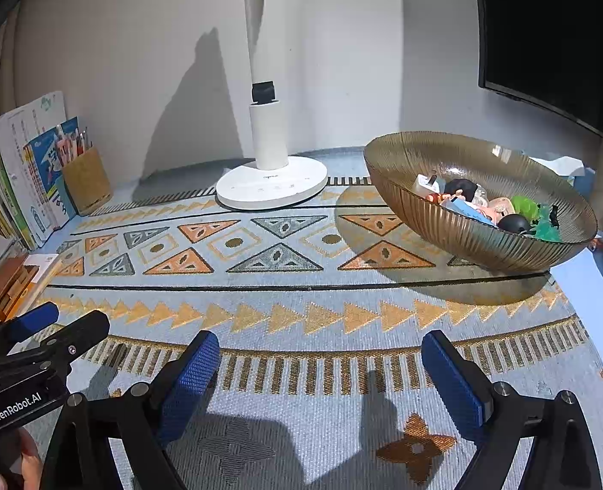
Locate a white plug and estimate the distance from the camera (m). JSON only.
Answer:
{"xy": [428, 185], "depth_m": 0.262}

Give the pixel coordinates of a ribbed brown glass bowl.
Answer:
(452,234)

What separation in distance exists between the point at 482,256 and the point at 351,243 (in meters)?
0.12

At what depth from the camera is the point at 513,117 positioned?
13.05 inches

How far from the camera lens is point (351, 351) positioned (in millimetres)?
157

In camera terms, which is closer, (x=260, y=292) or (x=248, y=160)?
(x=260, y=292)

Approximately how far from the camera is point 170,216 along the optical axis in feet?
1.10

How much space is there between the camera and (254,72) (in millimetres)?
301

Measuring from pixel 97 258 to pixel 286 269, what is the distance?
26.7 centimetres

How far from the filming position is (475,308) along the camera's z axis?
0.551 ft

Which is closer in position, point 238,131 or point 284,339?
point 284,339

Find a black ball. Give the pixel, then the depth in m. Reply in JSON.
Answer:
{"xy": [512, 224], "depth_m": 0.195}

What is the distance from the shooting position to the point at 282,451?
0.11m

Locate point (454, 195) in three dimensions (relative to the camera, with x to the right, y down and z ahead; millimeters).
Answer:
(160, -54, 242)

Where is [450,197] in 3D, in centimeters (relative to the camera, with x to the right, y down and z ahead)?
(15.5, -5.2, 24.2)

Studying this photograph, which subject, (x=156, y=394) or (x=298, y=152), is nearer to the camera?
(x=156, y=394)

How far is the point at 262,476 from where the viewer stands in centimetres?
9.6

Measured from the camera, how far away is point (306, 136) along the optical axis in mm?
422

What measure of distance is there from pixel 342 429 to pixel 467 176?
0.37 metres

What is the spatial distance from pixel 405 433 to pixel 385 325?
78 mm
